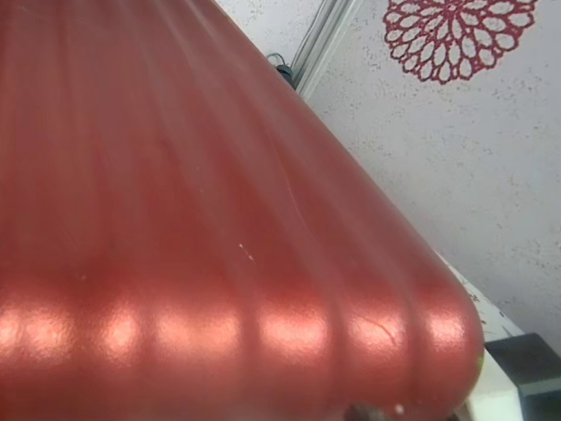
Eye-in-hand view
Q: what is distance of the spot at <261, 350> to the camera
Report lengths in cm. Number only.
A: 13.3
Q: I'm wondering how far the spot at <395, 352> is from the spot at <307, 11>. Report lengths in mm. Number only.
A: 752
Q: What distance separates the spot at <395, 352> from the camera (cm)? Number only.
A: 16.0
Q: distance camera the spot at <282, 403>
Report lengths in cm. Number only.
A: 13.8
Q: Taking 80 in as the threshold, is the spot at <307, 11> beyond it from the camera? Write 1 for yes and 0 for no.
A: 0
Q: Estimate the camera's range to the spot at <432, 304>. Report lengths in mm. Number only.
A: 177
